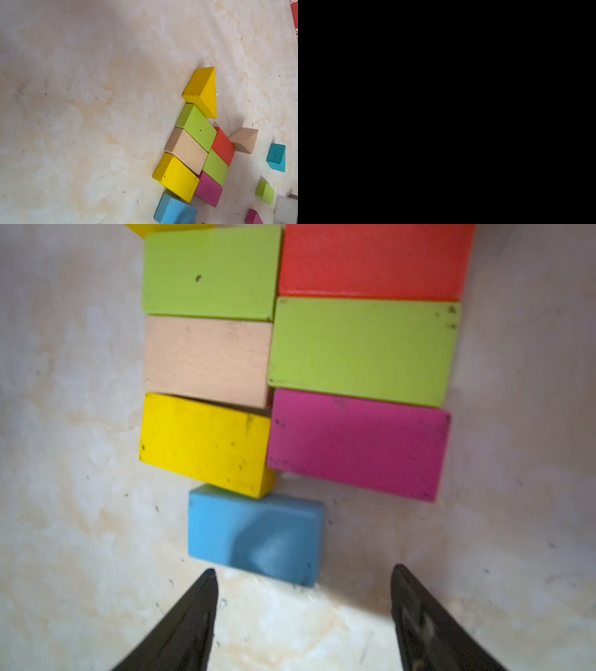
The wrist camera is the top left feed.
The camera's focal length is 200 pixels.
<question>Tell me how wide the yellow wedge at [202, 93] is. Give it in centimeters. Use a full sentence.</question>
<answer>Edge to edge, the yellow wedge at [202, 93] spans 3.9 cm.</answer>
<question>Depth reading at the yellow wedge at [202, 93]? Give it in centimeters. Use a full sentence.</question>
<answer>From the lens, the yellow wedge at [202, 93] is about 22.2 cm away.</answer>
